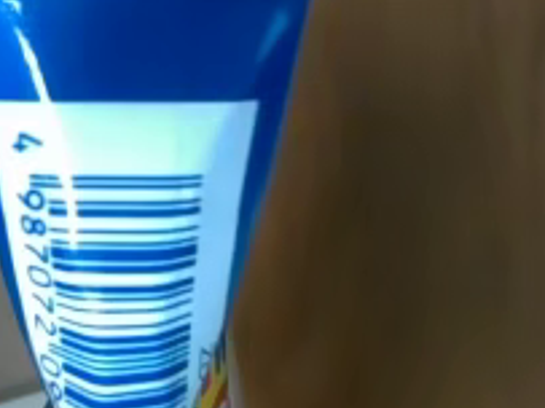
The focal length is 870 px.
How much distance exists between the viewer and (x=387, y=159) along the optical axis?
0.421 metres

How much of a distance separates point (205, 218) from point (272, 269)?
1.128 feet

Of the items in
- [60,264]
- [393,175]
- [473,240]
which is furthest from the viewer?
[473,240]

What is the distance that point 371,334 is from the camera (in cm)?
43.9

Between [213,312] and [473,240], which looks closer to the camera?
[213,312]

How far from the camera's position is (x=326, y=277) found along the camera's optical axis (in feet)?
1.381

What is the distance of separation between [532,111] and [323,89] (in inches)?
4.50

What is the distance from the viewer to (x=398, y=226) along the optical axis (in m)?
0.431

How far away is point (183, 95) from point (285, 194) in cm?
34.0

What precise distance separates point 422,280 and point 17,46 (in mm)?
398

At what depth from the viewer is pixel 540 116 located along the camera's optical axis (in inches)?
17.79

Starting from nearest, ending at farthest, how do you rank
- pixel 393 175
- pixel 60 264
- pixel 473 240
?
pixel 60 264, pixel 393 175, pixel 473 240

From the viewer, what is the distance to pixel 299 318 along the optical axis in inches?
16.53

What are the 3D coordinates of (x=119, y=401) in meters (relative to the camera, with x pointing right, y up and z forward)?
(-0.012, -0.015, 0.067)

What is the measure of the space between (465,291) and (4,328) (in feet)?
0.747

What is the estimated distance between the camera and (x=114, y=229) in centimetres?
6.3

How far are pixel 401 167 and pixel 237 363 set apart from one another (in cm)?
11.9

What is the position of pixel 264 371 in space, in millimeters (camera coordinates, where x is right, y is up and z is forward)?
(-6, -77, 418)

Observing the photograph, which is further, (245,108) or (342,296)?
(342,296)

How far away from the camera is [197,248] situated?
0.065 m

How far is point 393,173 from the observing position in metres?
0.424

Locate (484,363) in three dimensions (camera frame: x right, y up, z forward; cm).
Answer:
(10.4, -7.9, 47.2)
